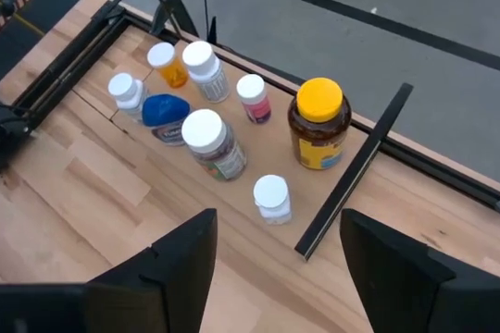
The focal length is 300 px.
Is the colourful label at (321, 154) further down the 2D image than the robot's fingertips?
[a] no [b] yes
[a] no
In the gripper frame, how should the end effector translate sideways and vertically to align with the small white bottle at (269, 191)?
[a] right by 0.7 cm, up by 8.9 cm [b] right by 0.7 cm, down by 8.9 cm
[b] right by 0.7 cm, down by 8.9 cm
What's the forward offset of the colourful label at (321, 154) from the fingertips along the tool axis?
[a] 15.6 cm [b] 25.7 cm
[b] 25.7 cm
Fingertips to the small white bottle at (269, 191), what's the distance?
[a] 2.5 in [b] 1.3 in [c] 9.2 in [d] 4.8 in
[c] 9.2 in
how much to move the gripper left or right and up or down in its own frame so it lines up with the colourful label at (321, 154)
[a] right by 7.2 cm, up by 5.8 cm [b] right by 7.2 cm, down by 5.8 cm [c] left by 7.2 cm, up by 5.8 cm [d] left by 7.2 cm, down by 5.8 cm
[b] right by 7.2 cm, down by 5.8 cm
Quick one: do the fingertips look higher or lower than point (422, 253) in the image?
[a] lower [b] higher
[b] higher
